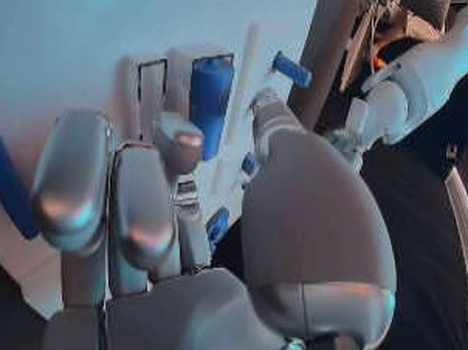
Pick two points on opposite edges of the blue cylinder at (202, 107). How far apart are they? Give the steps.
True size ≈ 2.5 cm
Edge pixels: (190, 105), (226, 111)
Apparent size = sqrt((226 - 190)^2 + (111 - 105)^2) = 36 px
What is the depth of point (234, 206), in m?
0.392
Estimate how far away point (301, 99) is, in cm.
41.9
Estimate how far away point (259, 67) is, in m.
0.216
